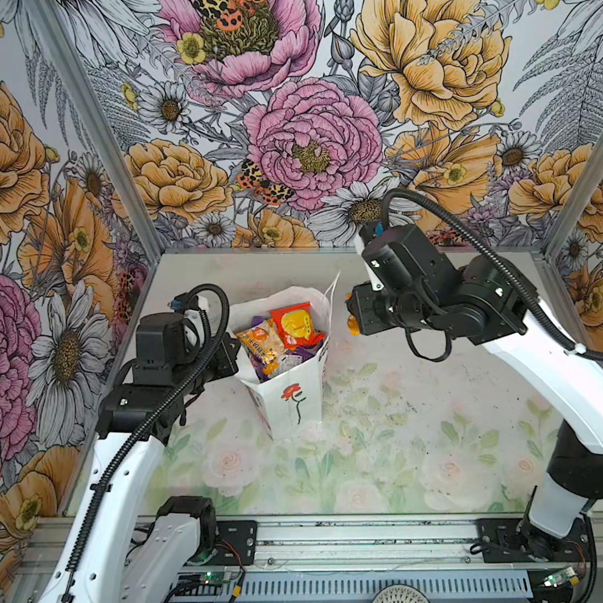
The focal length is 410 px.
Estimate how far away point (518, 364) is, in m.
0.430
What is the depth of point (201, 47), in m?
0.842
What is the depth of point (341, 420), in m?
0.903
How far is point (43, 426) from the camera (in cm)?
78.2
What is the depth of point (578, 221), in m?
1.155
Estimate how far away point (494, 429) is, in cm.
89.7
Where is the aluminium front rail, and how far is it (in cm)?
(241, 555), 73.3 cm
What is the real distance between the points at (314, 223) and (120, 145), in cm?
52.2
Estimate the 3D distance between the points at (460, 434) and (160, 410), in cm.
64.6
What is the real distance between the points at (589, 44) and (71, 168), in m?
1.107
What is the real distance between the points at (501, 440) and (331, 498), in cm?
38.1
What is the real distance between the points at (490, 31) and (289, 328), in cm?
71.7
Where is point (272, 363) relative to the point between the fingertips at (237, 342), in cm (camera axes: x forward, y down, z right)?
1.4, 4.1, 6.3
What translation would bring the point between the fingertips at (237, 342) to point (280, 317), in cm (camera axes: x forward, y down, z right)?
3.5, -4.2, 7.3
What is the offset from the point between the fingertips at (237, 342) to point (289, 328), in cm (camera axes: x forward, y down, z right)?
3.3, -2.2, 9.1
